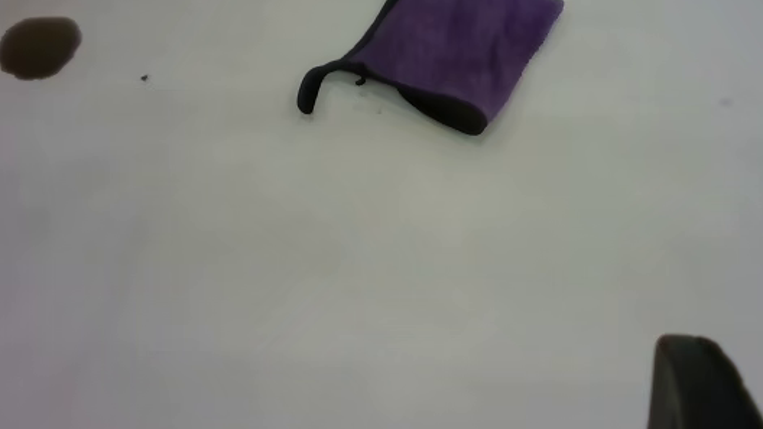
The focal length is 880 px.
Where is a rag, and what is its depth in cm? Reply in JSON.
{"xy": [463, 41], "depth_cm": 57.4}
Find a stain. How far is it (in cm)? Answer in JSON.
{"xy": [38, 45], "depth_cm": 56.9}
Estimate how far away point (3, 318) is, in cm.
48.1
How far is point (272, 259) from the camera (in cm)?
50.2
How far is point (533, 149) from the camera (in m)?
0.54
